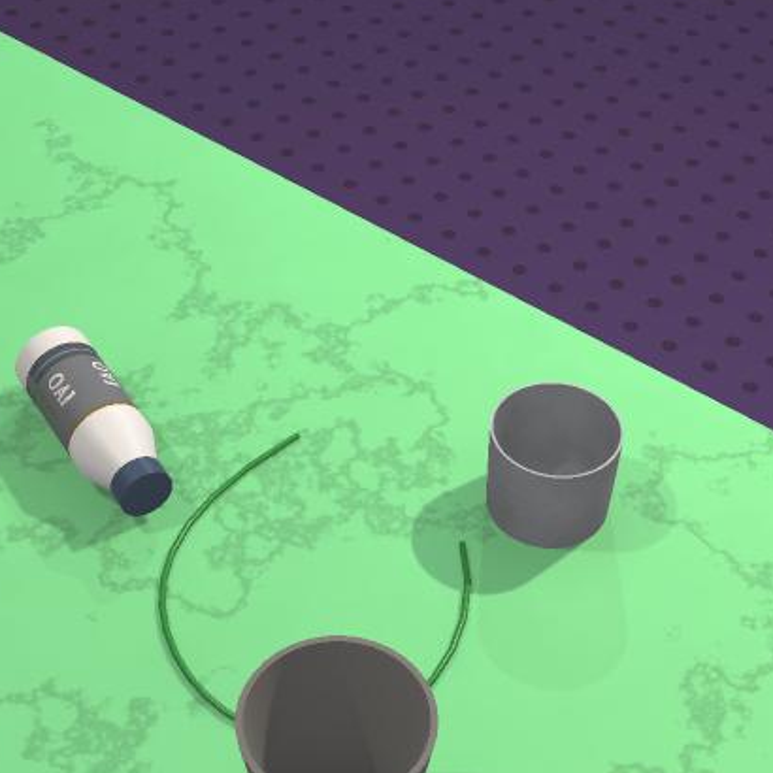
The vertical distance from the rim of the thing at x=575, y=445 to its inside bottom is 5 centimetres.
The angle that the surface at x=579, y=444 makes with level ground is 88 deg.
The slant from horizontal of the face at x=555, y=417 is 89 deg.
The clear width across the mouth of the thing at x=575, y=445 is 7 centimetres.
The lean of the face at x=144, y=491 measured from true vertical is 0 deg.
